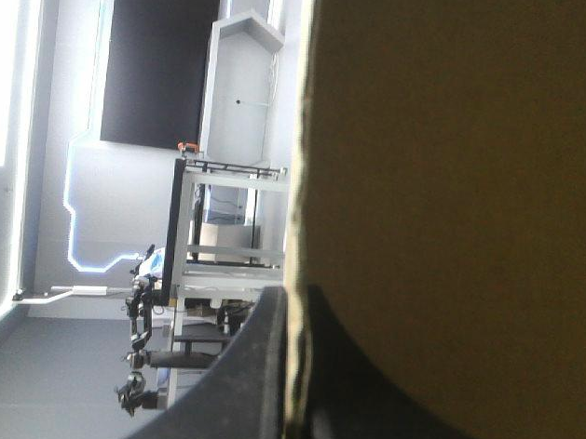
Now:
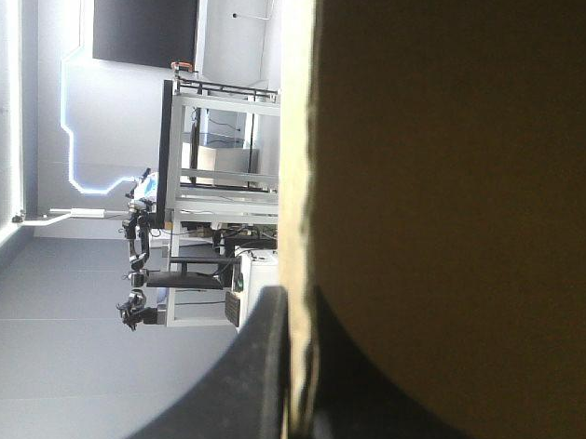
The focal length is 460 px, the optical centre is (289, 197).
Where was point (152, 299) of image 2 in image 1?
[152, 382]
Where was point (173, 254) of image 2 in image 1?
[176, 332]
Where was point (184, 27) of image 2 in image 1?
[190, 111]
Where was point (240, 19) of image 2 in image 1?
[243, 105]
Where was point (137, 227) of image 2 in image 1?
[140, 304]
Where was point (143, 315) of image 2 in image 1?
[142, 399]
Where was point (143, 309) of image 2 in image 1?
[142, 392]
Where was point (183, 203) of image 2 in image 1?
[188, 278]
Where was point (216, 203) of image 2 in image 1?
[219, 278]
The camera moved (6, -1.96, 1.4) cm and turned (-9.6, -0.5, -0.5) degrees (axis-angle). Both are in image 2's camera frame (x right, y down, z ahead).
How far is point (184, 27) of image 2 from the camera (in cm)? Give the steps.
Same point in image 1: (190, 111)
Lens distortion: small
Corrected for the turn = (190, 111) rotated by (9.6, 0.5, 0.5) degrees = (191, 27)
Disparity in x = 191 - 184 = 7 px, too small to triangulate
Estimated depth ≈ 470.1 cm
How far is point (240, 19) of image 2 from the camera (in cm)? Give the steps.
Same point in image 1: (243, 105)
Lens distortion: small
Corrected for the turn = (243, 105) rotated by (9.6, 0.5, 0.5) degrees = (246, 21)
Disparity in x = 246 - 240 = 6 px, too small to triangulate
Estimated depth ≈ 479.6 cm
